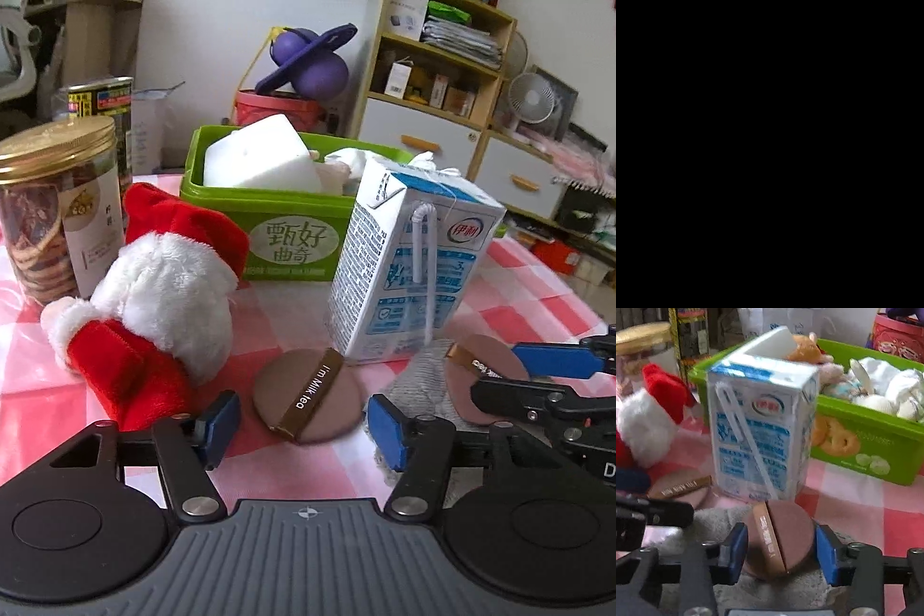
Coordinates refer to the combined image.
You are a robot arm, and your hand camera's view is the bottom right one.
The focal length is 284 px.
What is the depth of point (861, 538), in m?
0.194
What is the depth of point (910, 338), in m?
0.838
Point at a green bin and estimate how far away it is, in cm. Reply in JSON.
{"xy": [877, 444], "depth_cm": 22.7}
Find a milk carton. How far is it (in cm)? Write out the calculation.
Location: (759, 433)
Endpoints: (709, 417), (814, 413)
Span in pixels = √((814 - 709)² + (417 - 413)²) = 105 px
Actual span ≈ 6.9 cm
Distance = focal length × actual span / span in pixels = 284 × 6.9 / 105 = 18.7 cm
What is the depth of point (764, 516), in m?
0.152
